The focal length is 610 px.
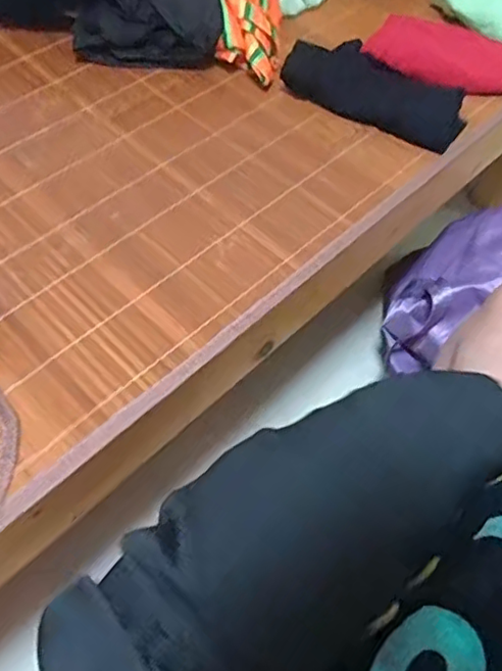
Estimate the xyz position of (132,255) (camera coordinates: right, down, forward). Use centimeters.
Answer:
(-10.7, -7.3, 55.7)

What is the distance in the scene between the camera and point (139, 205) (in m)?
0.59

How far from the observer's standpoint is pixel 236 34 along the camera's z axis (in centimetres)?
68.0

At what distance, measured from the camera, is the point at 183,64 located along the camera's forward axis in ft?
2.35

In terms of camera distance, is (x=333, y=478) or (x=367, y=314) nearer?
(x=333, y=478)

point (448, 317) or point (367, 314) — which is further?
point (367, 314)

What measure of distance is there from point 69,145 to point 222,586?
0.52m

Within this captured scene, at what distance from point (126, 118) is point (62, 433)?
1.222 ft

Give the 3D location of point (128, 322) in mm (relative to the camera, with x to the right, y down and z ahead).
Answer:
(-102, -12, 517)

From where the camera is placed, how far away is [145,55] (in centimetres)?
71.6

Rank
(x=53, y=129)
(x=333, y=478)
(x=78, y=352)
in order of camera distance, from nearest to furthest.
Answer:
(x=333, y=478)
(x=78, y=352)
(x=53, y=129)

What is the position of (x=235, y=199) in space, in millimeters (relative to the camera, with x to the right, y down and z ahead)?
(-15, -134, 594)

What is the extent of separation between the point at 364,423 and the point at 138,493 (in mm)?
669

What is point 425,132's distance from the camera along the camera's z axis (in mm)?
646

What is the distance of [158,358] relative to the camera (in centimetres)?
49.6

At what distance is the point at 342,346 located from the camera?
3.251 feet

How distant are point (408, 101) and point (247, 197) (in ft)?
0.74

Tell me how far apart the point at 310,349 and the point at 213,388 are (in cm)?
42.0

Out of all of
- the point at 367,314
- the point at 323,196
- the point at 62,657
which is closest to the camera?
the point at 62,657

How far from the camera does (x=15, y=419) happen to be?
1.541 ft

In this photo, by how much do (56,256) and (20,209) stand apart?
77 mm

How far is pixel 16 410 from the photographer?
47.4 centimetres

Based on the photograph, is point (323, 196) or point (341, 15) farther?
point (341, 15)
